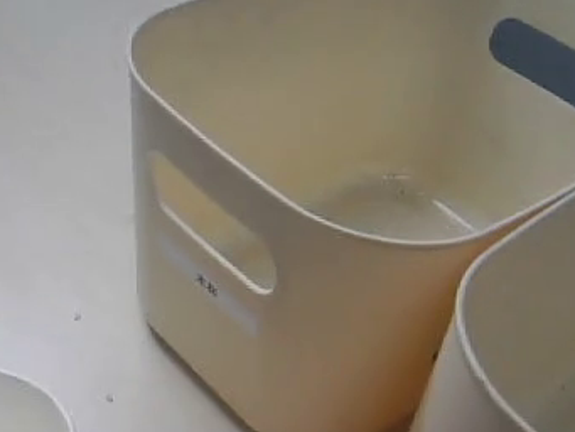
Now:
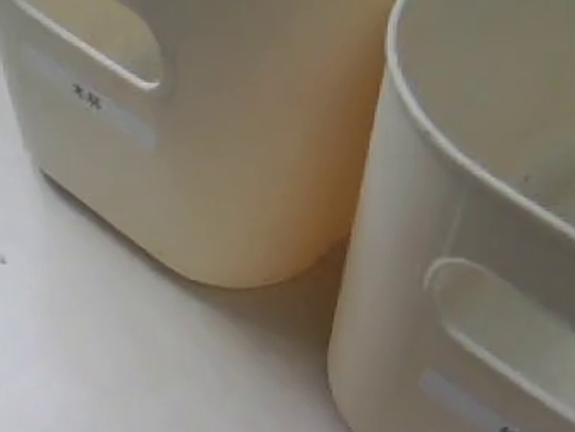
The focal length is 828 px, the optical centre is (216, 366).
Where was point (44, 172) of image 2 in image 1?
[151, 326]
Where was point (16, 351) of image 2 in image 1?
out of view
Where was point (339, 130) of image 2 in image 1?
[409, 345]
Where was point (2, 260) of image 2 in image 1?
[109, 399]
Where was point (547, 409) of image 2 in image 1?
out of view
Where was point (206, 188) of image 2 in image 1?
[293, 371]
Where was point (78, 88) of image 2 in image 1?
[200, 278]
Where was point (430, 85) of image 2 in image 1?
[487, 324]
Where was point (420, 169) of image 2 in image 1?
[475, 407]
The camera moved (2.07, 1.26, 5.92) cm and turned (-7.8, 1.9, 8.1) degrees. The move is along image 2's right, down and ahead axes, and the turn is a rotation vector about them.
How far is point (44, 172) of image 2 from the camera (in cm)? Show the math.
Same point in image 1: (151, 326)
Lens distortion: small
Without the rotation = (151, 326) rotated by (7.8, -1.9, -8.1) degrees = (109, 223)
Shift in x = 109 − 44 = 65 px
Pixels from centre = 109 − 216 = -107 px
Depth = (focal length × move right − pixels from centre × move ahead) ÷ shift = (828 × 2.07 − (-107) × 5.92) ÷ 65 = (1713.96 − (-633.44)) ÷ 65 = 2347.4 ÷ 65 = 36.1 cm
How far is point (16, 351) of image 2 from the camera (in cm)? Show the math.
Same point in image 1: out of view, so can't triangulate
Depth ≈ 31.6 cm
